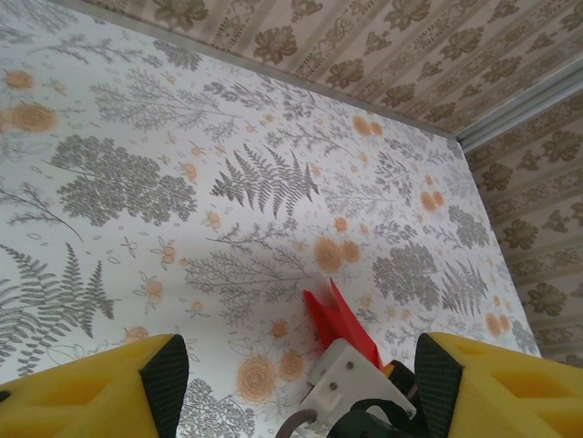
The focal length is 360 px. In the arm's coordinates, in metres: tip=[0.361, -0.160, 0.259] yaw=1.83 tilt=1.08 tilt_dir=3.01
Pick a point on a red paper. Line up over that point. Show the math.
Red paper: at (337, 321)
Going straight down, the gripper lands at: (118, 394)
Error right in the image ≈ 0.212 m
Error up in the image ≈ 0.078 m
Image right, in the arm's axes = (cos(yaw), sin(yaw)) = (cos(1.83), sin(1.83)) = (-0.256, 0.967)
Image up, in the arm's axes = (-sin(yaw), cos(yaw)) = (-0.967, -0.256)
Move = error right · image right + error up · image up = 0.212 · (-0.256, 0.967) + 0.078 · (-0.967, -0.256) = (-0.130, 0.185) m
Goal = tip + move = (0.361, -0.160) + (-0.130, 0.185) = (0.231, 0.025) m
Length of the move = √((-0.130)² + 0.185²) = 0.226 m
Already lined up (within 0.02 m)? 0.226 ≥ 0.02, so no
